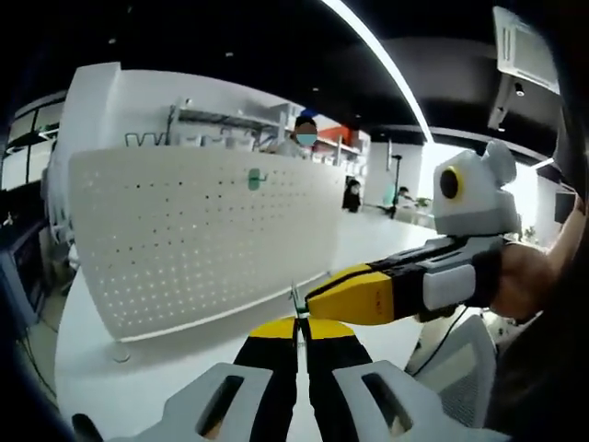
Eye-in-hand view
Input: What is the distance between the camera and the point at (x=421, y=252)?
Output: 12.4 cm
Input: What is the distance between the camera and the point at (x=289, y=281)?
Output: 55.3 cm
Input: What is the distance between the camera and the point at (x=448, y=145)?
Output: 397.7 cm
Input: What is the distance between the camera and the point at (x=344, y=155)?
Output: 425.3 cm
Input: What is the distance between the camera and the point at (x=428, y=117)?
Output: 313.1 cm
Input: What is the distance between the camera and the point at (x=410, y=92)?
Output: 206.3 cm
